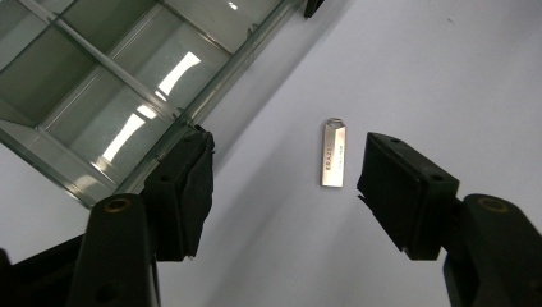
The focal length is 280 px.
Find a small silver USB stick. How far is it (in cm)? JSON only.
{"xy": [332, 155], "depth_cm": 15.7}
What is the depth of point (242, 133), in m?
0.154
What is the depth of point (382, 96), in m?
0.167
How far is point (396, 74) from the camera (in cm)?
17.0
